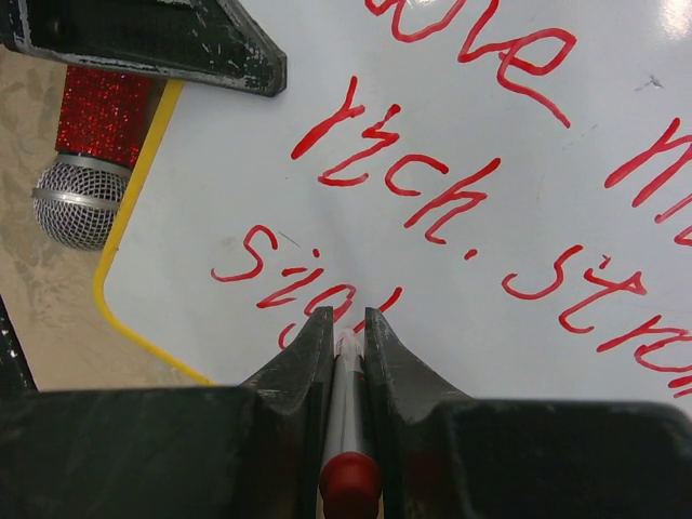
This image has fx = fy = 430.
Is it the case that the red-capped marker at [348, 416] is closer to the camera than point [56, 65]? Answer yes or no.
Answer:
Yes.
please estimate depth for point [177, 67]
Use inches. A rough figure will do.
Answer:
Depth: 6 in.
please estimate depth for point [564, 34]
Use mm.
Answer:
Estimated at 133 mm.
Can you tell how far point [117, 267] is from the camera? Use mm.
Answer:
Point [117, 267] sits about 206 mm away.
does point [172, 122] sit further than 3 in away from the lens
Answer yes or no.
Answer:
Yes.
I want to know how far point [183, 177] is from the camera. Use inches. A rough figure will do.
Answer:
Around 7 in.
